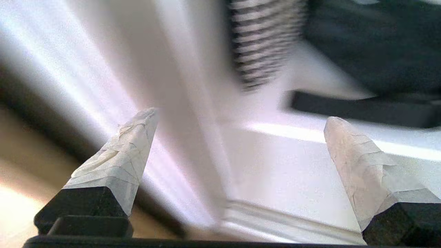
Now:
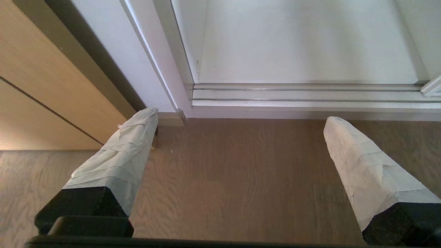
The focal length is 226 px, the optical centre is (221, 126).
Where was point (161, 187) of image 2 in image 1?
out of view
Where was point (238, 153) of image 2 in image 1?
out of view
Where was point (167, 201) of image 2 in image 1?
out of view
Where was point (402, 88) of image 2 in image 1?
out of view
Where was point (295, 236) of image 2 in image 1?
out of view
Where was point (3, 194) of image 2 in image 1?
out of view
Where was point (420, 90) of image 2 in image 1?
out of view
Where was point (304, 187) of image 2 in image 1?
out of view
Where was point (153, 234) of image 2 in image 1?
out of view
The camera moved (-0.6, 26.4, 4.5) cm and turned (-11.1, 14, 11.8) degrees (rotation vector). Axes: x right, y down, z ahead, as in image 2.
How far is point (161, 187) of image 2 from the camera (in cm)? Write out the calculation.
Same point in image 1: out of view, so can't triangulate
Estimated depth ≈ 72.3 cm
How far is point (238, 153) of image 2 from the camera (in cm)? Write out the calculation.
Same point in image 1: out of view, so can't triangulate
Estimated depth ≈ 76.0 cm
